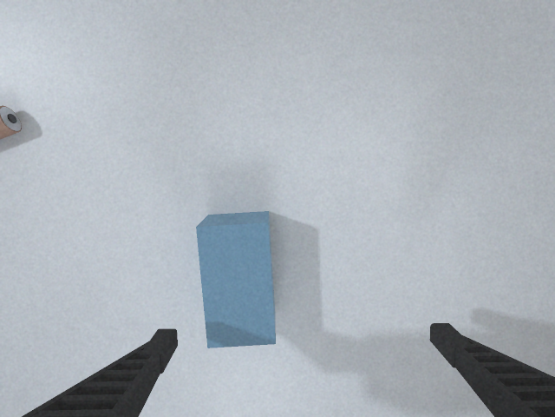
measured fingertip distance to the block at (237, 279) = 4.1 centimetres
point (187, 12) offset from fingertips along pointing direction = 4.8 centimetres
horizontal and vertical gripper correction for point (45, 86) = left by 13.3 centimetres, up by 11.4 centimetres
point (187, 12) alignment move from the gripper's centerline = left by 5.7 centimetres, up by 15.1 centimetres
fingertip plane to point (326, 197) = 5.2 centimetres
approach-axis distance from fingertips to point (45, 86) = 4.8 centimetres
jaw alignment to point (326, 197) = right by 1.6 centimetres, up by 5.5 centimetres
